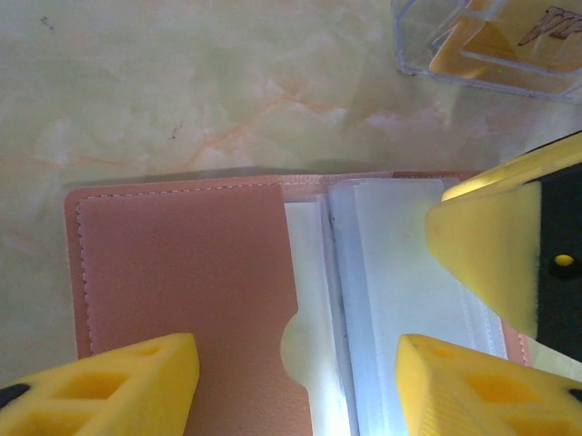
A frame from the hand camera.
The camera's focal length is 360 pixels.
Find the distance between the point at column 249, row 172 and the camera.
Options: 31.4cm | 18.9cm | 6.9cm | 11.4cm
11.4cm
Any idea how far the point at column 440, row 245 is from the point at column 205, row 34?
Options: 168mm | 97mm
97mm
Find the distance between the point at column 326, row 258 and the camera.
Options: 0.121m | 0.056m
0.121m
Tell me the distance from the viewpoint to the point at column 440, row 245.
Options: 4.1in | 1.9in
4.1in
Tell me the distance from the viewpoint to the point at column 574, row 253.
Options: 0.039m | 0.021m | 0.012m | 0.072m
0.072m
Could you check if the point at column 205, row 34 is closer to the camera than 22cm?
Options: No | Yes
Yes
